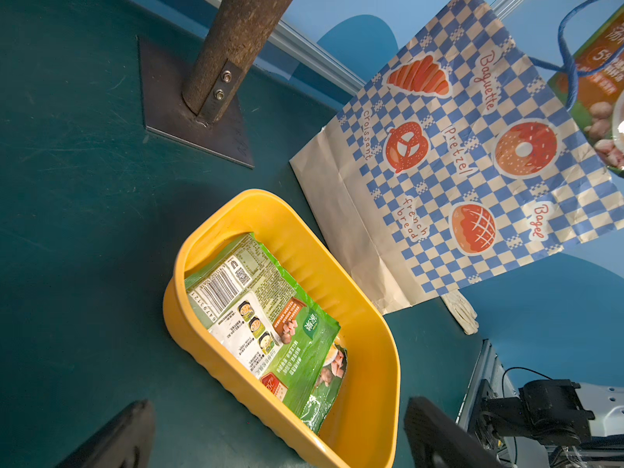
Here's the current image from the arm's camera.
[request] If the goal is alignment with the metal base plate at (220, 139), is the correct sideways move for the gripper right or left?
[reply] Left.
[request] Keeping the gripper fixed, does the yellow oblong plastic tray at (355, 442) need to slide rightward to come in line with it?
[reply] No.
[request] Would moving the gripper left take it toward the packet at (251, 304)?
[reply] Yes.
